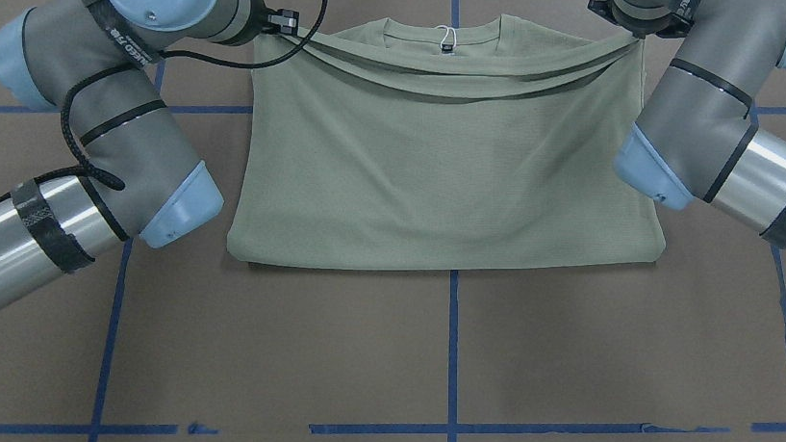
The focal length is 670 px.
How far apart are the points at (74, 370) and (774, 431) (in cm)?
80.2
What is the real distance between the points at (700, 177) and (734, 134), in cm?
4.3
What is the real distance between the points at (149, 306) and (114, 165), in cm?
30.8
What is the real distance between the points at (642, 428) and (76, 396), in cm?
64.1
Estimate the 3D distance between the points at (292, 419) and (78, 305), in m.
0.295
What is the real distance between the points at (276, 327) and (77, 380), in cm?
22.7
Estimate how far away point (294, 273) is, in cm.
81.8
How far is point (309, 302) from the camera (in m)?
0.807
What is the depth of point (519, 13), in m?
0.950
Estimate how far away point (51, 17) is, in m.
0.530
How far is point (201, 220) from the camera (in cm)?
57.7
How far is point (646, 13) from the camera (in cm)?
65.4
